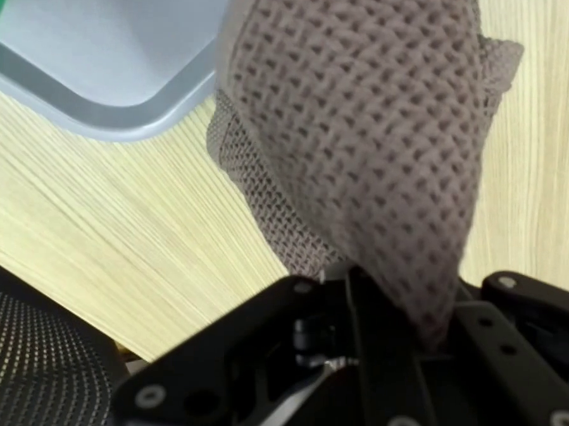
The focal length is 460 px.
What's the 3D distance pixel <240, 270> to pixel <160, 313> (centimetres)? 11.5 cm.
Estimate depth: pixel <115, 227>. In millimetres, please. 418 mm.
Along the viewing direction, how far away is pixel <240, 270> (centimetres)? 48.8 cm.
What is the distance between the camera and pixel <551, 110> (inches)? 14.9 in.
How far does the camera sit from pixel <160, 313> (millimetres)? 528 mm.
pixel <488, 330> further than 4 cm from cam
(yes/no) Yes.
